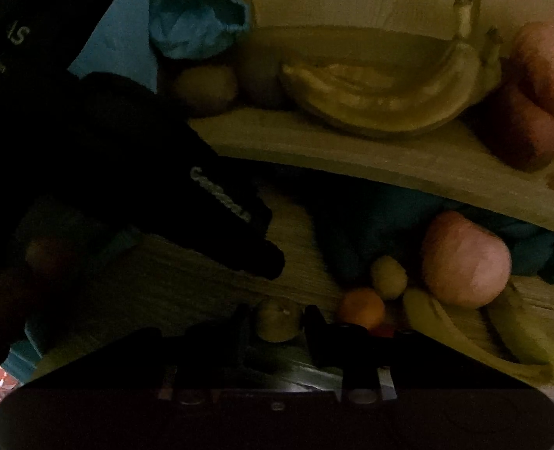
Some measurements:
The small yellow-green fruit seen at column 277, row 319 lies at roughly 13.9 centimetres from the camera.
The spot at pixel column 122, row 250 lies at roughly 24.8 centimetres from the camera.
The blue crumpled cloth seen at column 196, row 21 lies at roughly 19.3 centimetres from the camera.
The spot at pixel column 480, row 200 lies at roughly 15.8 centimetres from the camera.
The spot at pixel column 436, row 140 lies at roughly 18.7 centimetres from the camera.
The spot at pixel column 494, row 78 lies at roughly 14.0 centimetres from the camera.
